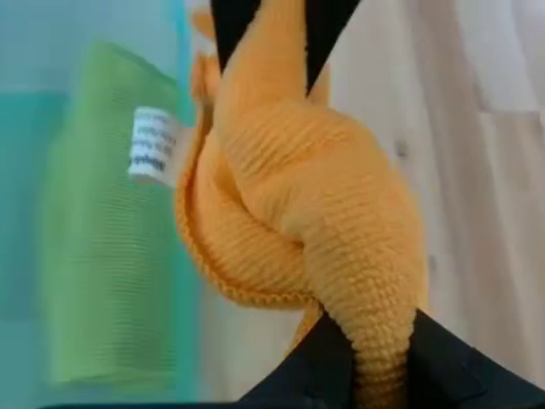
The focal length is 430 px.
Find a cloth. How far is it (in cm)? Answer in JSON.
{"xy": [295, 209], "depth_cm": 9.0}
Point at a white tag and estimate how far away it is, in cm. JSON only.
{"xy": [160, 171], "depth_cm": 11.6}
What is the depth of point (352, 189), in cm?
8.8
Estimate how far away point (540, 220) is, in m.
0.27
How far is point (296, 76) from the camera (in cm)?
10.6
